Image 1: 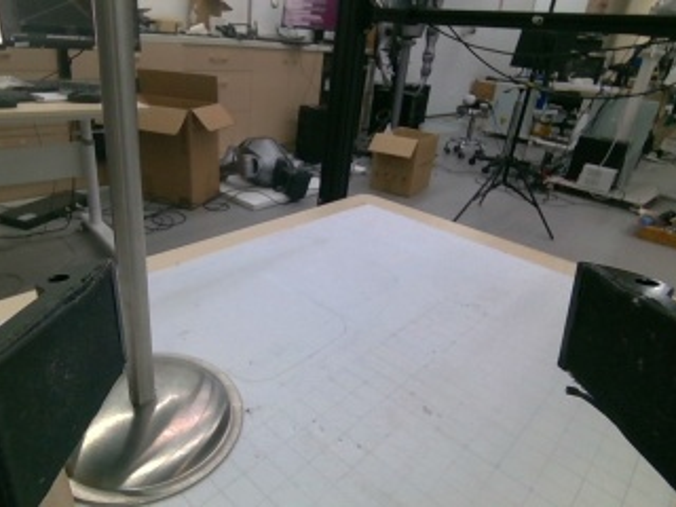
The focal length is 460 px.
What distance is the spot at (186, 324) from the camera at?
44.7 cm
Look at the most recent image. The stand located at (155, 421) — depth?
32.1 cm
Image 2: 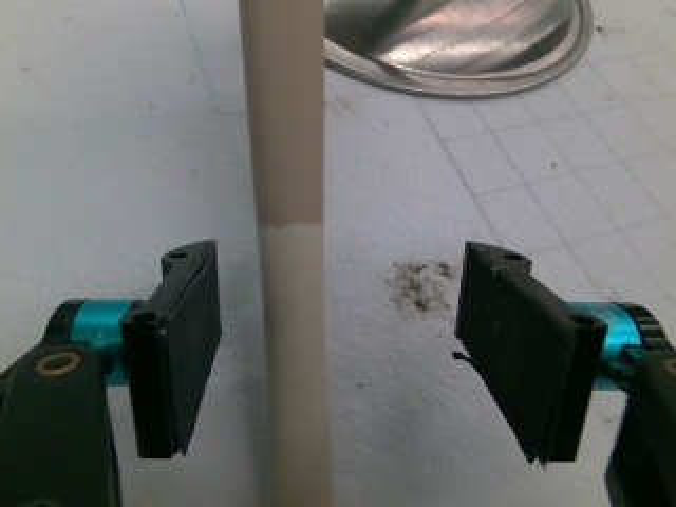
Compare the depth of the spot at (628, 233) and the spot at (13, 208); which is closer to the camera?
the spot at (13, 208)
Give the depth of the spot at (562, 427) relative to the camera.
7.1 cm
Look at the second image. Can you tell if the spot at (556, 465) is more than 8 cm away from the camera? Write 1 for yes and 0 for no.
1
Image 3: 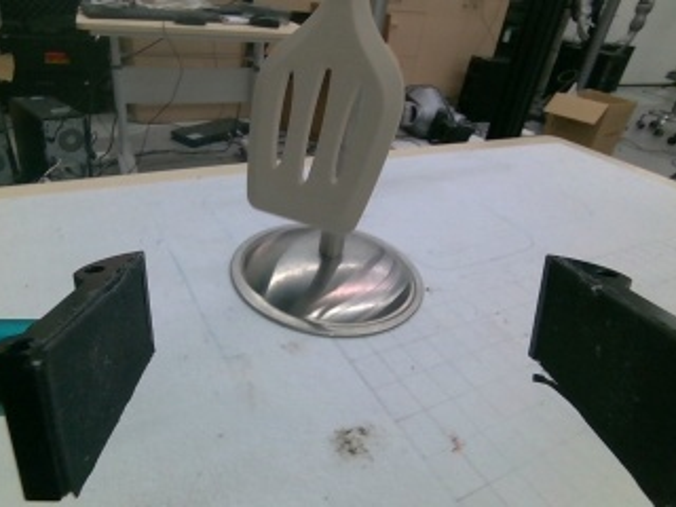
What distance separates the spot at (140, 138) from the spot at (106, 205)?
210.6 cm
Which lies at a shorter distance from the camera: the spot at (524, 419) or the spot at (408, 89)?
the spot at (524, 419)
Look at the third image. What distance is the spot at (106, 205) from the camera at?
39.9 cm
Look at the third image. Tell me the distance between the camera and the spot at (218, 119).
259.3 cm
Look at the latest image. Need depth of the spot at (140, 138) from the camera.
226.6 cm
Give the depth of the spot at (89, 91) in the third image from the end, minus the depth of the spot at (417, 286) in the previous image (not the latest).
144.3 cm
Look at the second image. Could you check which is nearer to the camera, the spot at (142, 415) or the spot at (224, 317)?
the spot at (142, 415)
